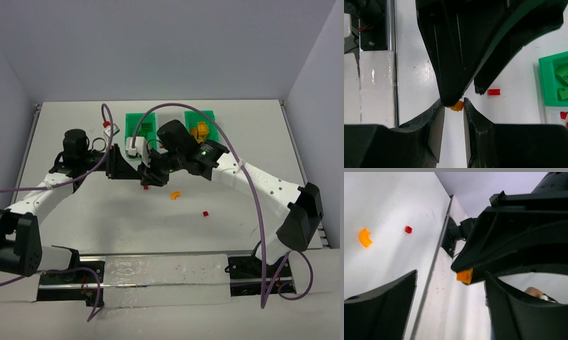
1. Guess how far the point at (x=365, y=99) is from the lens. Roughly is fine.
36cm
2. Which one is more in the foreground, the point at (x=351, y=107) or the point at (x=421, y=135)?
the point at (x=421, y=135)
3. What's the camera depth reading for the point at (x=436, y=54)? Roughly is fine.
11cm
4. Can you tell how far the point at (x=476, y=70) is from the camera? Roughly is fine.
10cm
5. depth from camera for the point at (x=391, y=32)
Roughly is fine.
38cm
